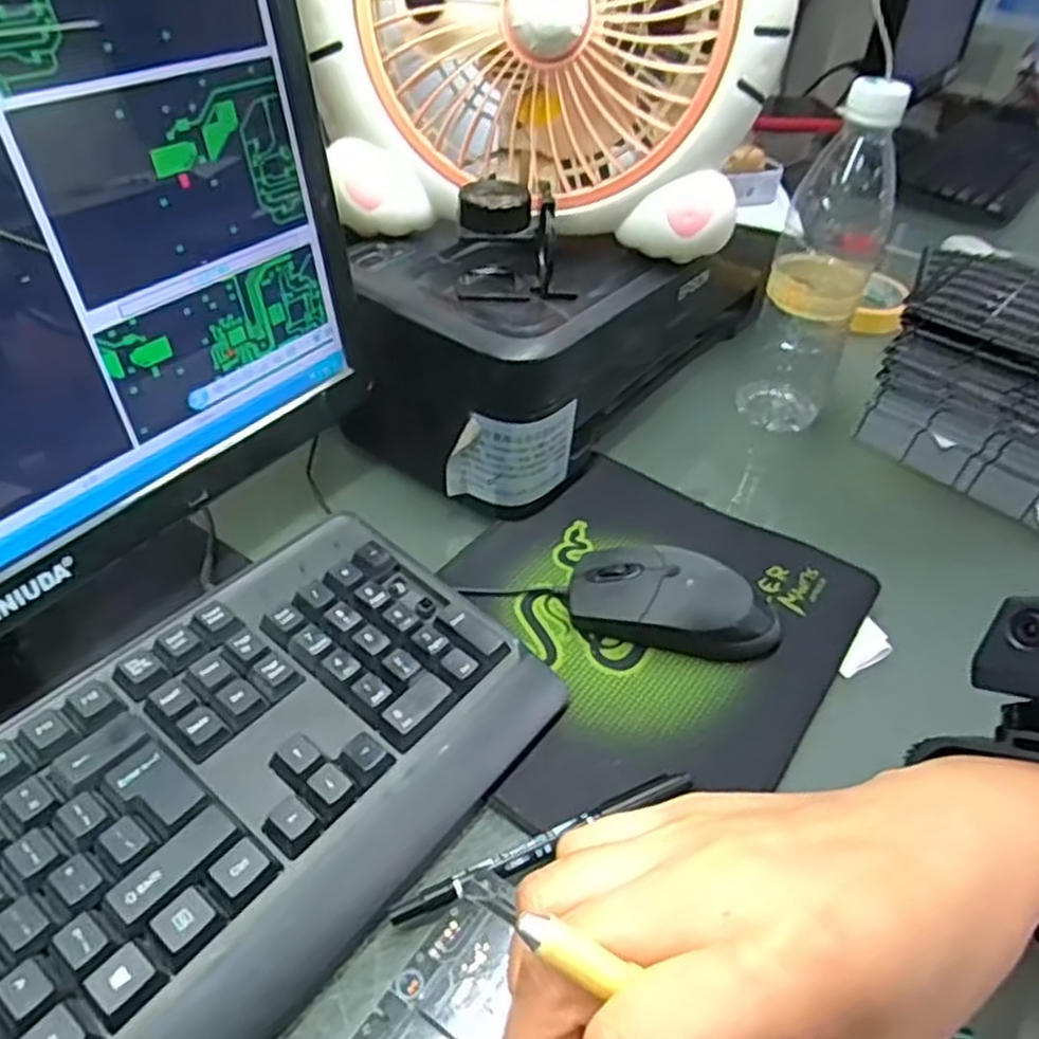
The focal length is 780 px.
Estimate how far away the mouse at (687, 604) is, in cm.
42.7
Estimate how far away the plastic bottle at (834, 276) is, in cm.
53.9
